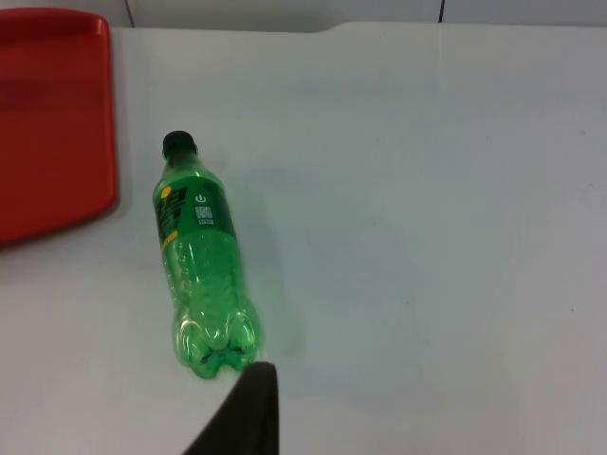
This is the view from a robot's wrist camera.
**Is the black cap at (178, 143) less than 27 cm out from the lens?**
nope

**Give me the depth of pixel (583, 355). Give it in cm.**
43.2

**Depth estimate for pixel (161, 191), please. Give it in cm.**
47.9

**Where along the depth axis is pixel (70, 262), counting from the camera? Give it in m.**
0.501

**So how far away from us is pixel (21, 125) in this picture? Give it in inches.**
24.2

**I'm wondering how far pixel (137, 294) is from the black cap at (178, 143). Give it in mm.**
146

